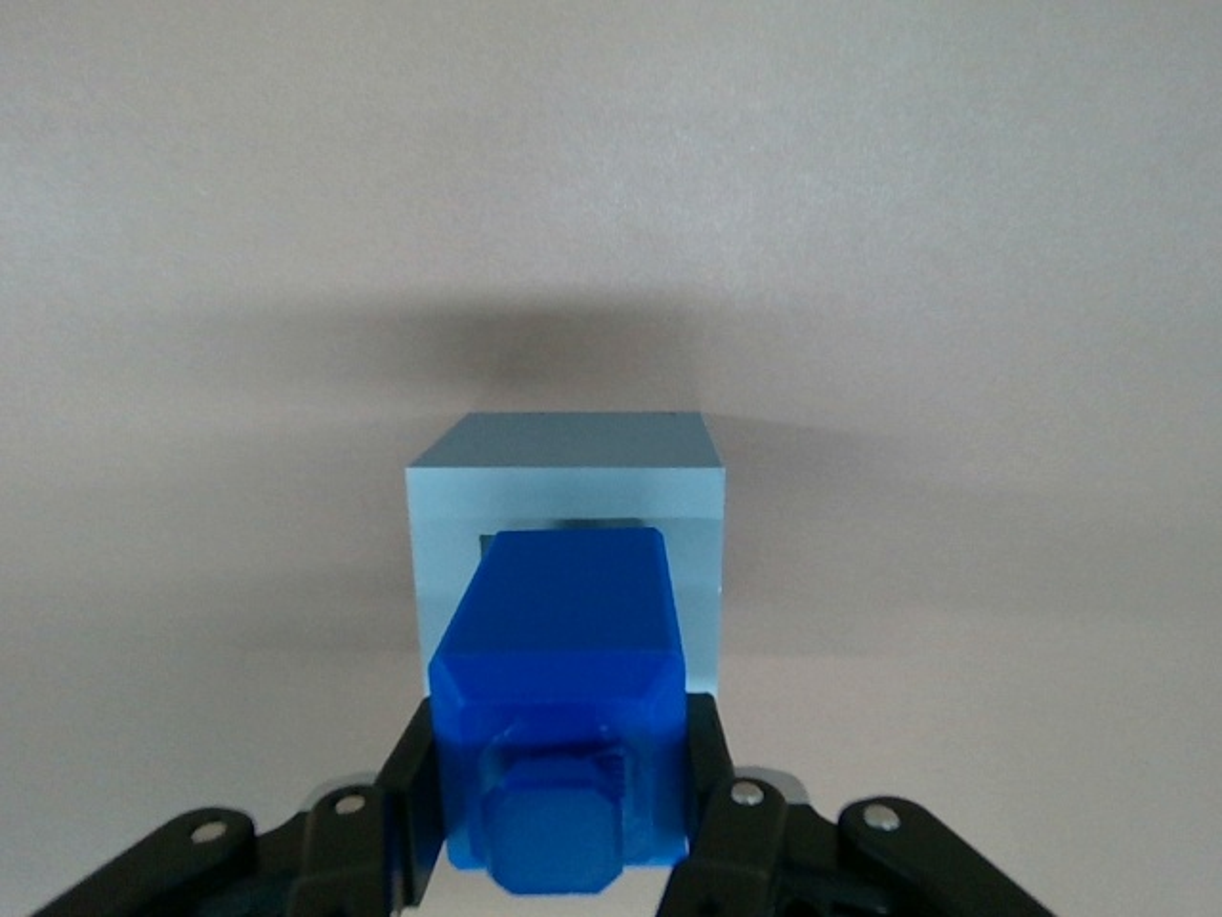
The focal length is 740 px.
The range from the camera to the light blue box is 0.204 m.
